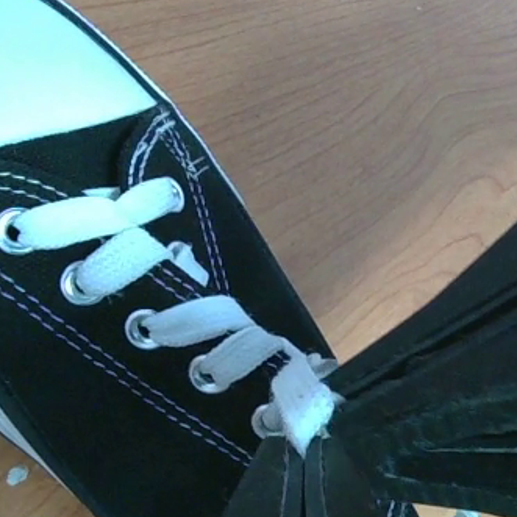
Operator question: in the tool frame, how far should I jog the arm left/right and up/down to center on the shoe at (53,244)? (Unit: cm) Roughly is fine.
5 cm to the left, 2 cm up
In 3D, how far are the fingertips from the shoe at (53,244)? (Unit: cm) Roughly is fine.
7 cm
